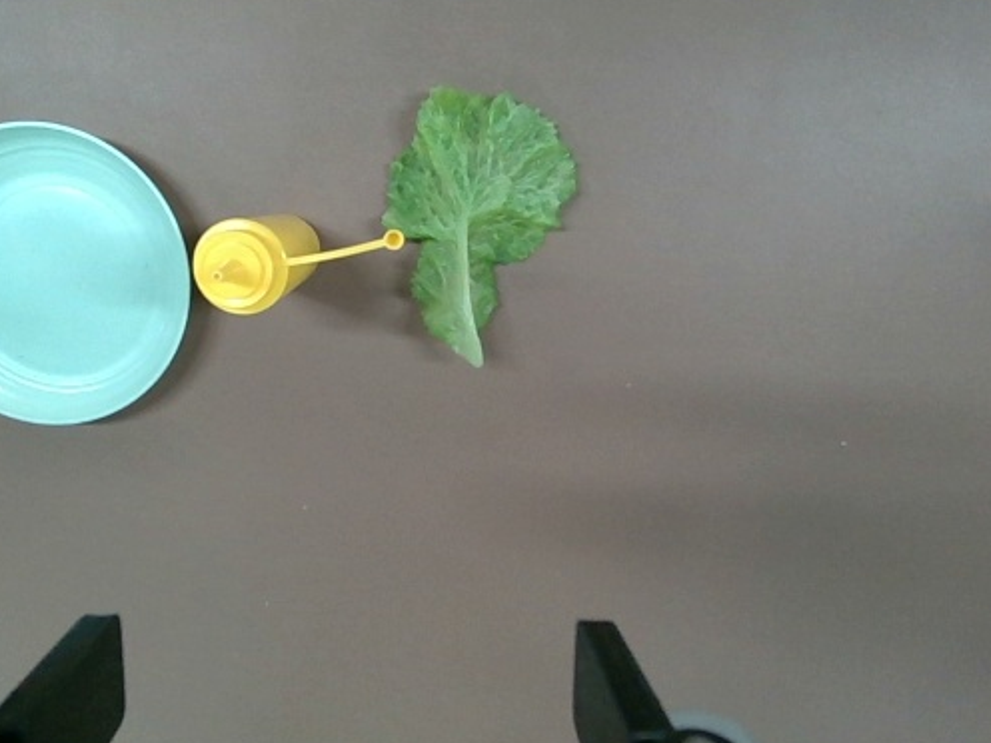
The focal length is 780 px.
With respect to the gripper's fingertips, which is farther: the green lettuce leaf or the yellow squeeze bottle?
Options: the green lettuce leaf | the yellow squeeze bottle
-> the green lettuce leaf
As the camera sees it, how much left or right, up or down, and forward or back does the mint plate @ (40,270) need to travel to get to the green lettuce leaf @ (478,202)?
Options: 293 mm to the right, 39 mm up, 33 mm back | 293 mm to the right, 39 mm down, 33 mm back | 293 mm to the left, 39 mm up, 33 mm back | 293 mm to the left, 39 mm down, 33 mm back
-> 293 mm to the right, 39 mm up, 33 mm back
